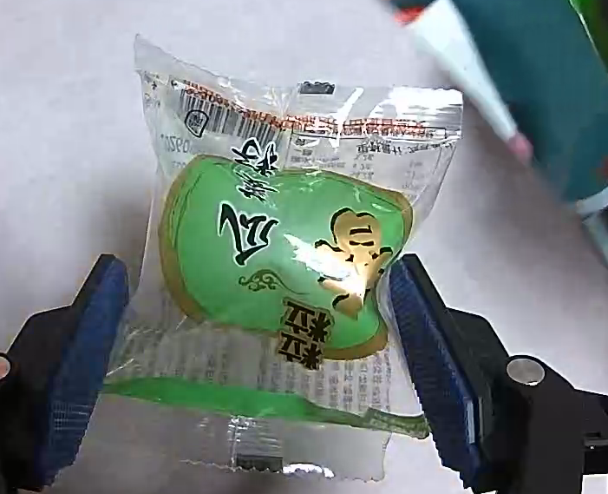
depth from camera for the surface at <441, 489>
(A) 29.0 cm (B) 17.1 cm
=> B
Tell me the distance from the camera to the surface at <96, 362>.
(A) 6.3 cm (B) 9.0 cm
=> B
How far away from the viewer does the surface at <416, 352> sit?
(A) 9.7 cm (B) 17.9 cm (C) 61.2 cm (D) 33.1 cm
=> A
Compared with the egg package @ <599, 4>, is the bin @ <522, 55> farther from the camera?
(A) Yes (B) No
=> A
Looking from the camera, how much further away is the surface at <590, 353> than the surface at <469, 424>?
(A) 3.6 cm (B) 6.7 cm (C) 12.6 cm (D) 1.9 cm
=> C
